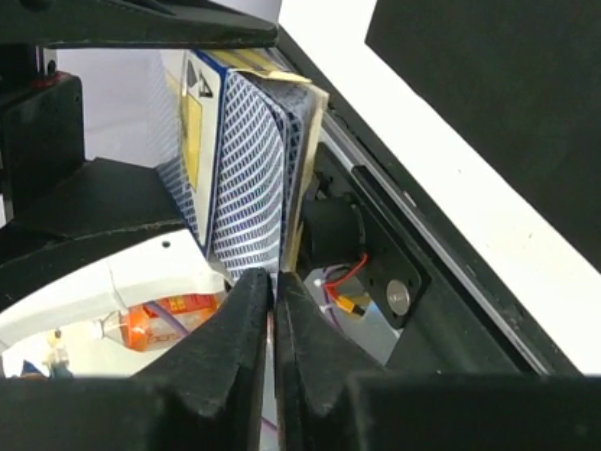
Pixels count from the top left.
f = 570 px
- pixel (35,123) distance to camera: 0.206 metres
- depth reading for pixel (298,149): 0.141 metres
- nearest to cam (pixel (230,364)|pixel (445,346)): pixel (230,364)
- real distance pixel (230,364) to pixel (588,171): 0.300 metres
